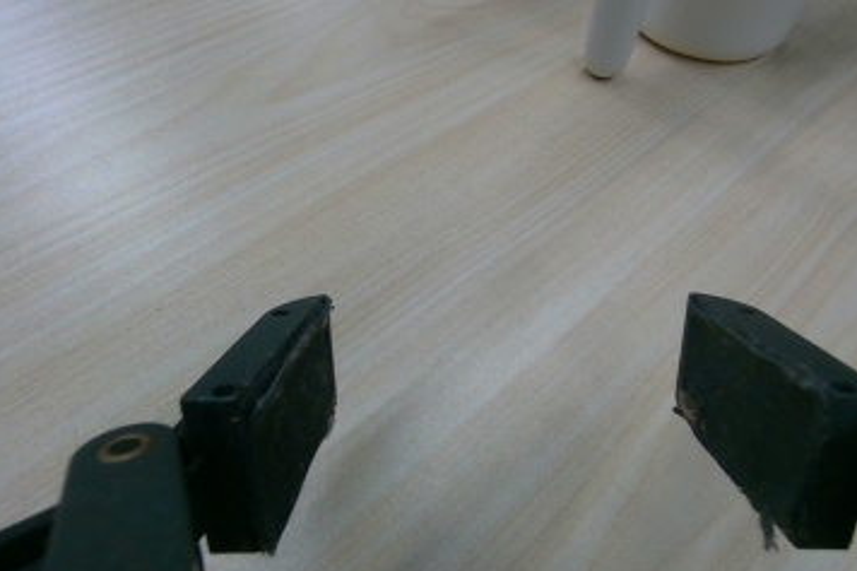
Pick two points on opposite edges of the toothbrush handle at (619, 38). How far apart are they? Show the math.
Real size ≈ 1.7 cm
Endpoints: (590, 31), (635, 42)
Apparent size = √((635 − 590)² + (42 − 31)²) = 46 px
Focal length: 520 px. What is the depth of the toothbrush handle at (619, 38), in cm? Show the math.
Distance = focal length × real size ÷ apparent size = 520 × 1.7 ÷ 46 = 19.2 cm
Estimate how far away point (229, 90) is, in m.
0.189
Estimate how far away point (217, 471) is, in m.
0.064
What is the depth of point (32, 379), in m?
0.122
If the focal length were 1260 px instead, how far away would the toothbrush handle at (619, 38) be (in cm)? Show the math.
Distance = focal length × real size ÷ apparent size = 1260 × 1.7 ÷ 46 = 46.6 cm
